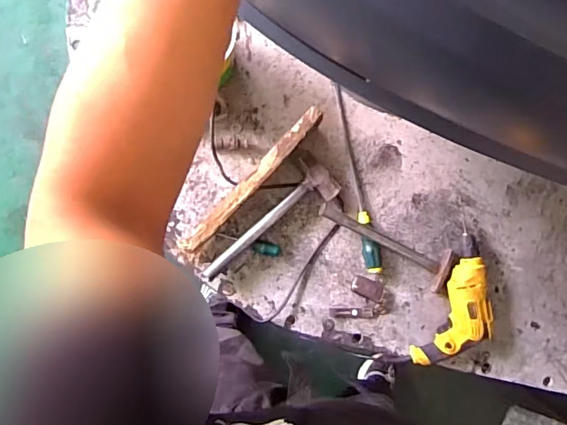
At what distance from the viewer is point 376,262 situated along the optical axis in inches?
38.20

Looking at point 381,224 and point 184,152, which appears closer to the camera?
point 184,152

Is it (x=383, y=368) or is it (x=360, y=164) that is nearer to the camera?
(x=360, y=164)

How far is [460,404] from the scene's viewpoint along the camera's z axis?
1.538m

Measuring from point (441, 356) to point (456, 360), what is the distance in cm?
5.2

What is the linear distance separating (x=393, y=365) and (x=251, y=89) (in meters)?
0.982

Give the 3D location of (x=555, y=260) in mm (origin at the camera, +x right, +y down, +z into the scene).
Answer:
(597, 105, 1047)

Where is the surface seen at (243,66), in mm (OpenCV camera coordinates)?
(-82, -297, 964)

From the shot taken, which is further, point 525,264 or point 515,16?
point 525,264

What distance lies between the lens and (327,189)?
3.104ft

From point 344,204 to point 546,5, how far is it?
24.17 inches

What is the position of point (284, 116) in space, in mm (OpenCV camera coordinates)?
(3, -196, 967)

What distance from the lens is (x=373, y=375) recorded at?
1460 mm

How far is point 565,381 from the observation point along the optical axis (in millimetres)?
1043

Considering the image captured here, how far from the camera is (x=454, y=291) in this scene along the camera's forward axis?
3.189 ft

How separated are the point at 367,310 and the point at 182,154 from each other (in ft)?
2.466

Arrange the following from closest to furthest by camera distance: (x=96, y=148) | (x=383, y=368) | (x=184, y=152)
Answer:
(x=96, y=148), (x=184, y=152), (x=383, y=368)

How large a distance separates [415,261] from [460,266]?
0.303ft

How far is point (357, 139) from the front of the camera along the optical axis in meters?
0.992

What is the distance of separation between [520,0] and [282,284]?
69.1 centimetres

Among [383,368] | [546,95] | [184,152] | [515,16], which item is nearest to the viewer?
[184,152]

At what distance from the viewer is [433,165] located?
101.2cm

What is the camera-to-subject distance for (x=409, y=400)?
1490mm
